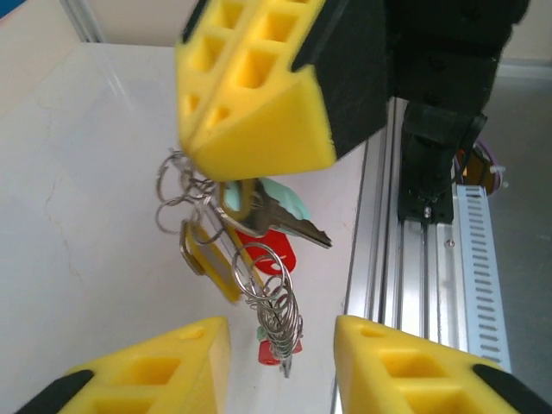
Between the spot at [469, 130] and the spot at [97, 131], the object deeper in the scene is the spot at [97, 131].
The spot at [426, 230] has a depth from the camera of 45.0 centimetres.
The estimated depth of the spot at [511, 140] from the camera is 53.1 centimetres.
Between the spot at [457, 170] and the spot at [159, 320], the one that lies farther from the camera is the spot at [457, 170].
The distance from the camera to the spot at [517, 301] is 38.6 centimetres.
Between the spot at [97, 131] and the spot at [426, 230], the distance is 58.1 centimetres.
